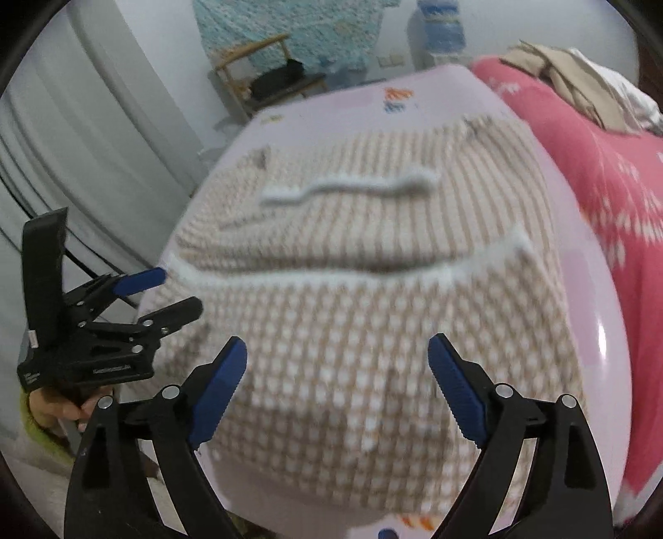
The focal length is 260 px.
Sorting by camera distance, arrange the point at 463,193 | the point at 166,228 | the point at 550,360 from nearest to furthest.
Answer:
the point at 550,360
the point at 463,193
the point at 166,228

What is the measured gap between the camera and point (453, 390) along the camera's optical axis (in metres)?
0.081

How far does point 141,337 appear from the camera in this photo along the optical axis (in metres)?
0.116

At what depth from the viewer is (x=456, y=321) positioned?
0.154 m

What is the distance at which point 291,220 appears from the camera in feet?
0.756

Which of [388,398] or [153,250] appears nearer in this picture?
[388,398]

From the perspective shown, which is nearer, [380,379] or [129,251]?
[380,379]

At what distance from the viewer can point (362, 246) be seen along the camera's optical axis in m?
0.191

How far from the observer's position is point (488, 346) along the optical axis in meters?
0.140

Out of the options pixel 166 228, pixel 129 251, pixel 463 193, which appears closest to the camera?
pixel 463 193

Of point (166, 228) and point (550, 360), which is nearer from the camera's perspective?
point (550, 360)

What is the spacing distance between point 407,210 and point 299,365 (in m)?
0.152

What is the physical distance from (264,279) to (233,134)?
5.571 feet

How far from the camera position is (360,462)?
125mm

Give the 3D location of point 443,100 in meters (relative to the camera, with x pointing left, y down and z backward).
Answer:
(-0.185, -0.310, -0.351)

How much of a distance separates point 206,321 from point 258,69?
183.7 centimetres

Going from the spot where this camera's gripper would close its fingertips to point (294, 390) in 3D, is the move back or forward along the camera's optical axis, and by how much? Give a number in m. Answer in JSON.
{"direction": "forward", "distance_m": 0.028}

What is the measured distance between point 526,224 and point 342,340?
0.164 m

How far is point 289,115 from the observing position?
493 millimetres

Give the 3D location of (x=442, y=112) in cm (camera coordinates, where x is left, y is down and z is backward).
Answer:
(-16.7, -26.1, -32.8)

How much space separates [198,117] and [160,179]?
1.520 feet

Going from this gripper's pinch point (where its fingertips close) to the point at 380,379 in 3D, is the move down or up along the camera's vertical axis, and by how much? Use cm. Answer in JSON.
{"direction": "down", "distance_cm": 3.1}

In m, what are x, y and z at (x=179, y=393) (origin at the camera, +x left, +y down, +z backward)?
(0.053, 0.040, -0.064)

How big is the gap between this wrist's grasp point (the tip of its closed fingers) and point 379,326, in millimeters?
44

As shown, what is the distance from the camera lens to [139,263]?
104.6cm

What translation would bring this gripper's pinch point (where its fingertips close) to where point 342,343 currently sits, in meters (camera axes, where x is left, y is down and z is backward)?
(-0.001, 0.011, -0.036)

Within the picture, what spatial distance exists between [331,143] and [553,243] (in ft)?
0.827
